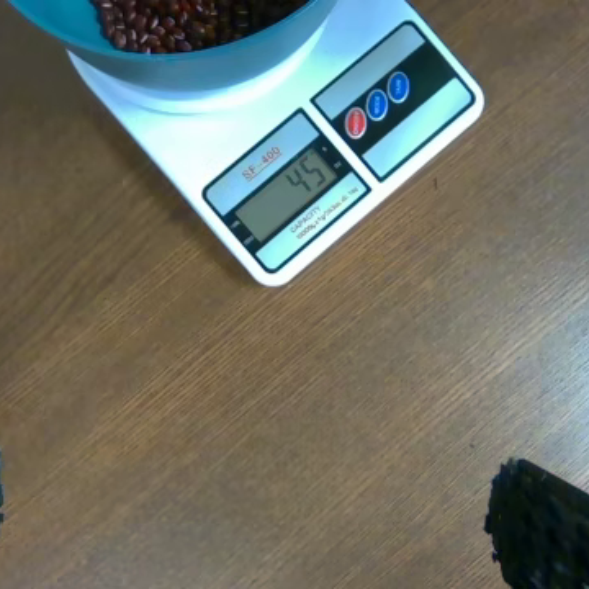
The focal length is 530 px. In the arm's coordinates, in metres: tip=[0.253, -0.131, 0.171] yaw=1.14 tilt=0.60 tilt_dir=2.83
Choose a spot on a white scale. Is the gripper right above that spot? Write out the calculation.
White scale: at (283, 152)
Where the gripper would land: (278, 410)
Error right in the image ≈ 0.002 m
Error up in the image ≈ 0.130 m
Image right, in the arm's axes = (cos(yaw), sin(yaw)) = (cos(1.14), sin(1.14)) = (0.418, 0.909)
Image up, in the arm's axes = (-sin(yaw), cos(yaw)) = (-0.909, 0.418)
Move = error right × image right + error up × image up = 0.002 × (0.418, 0.909) + 0.130 × (-0.909, 0.418) = (-0.117, 0.056) m
Goal = tip + move = (0.253, -0.131) + (-0.117, 0.056) = (0.136, -0.075) m
Length of the move = √((-0.117)² + 0.056²) = 0.130 m
Lined up (within 0.02 m)? 0.130 ≥ 0.02, so no
